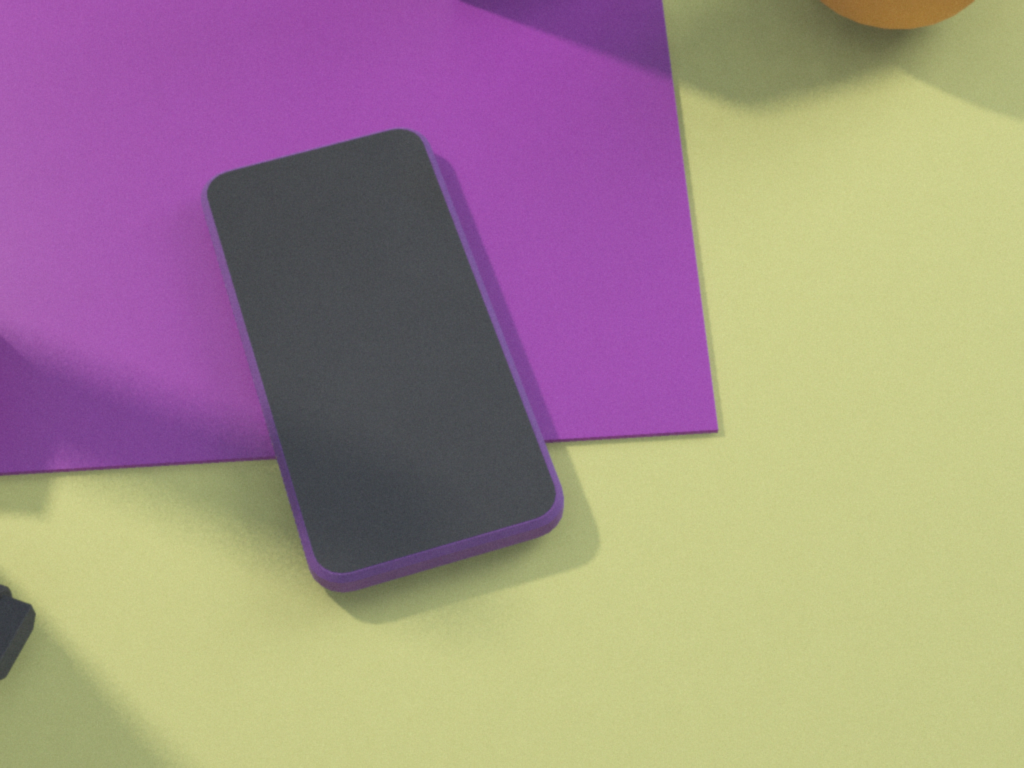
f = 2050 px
1. Camera-to-spot at pixel x=651, y=45 range (millimetres)? A rough figure will do.
It's 622 millimeters away.
2. From this vantage point, how far off is the phone at x=378, y=361 (millimetres)? A rough figure will do.
Estimated at 550 millimeters.
3. What depth does the camera see the spot at pixel x=598, y=391 at (millimetres)? A rough figure will do.
The camera is 553 millimeters from the spot at pixel x=598, y=391.
4. Camera distance of the spot at pixel x=546, y=482 (millimetres)? A rough figure will do.
The depth is 528 millimeters.
